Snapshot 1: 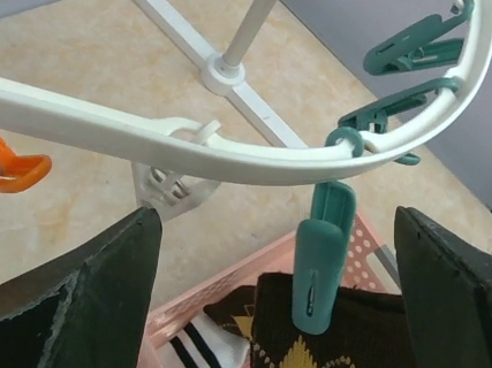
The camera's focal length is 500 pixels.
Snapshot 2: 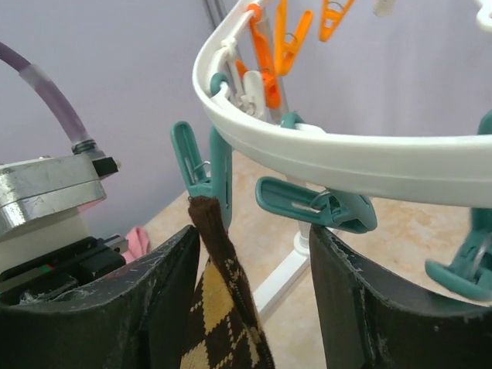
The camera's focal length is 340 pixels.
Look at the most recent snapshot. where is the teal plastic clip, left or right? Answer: right
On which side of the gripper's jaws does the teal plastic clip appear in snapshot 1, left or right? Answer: right
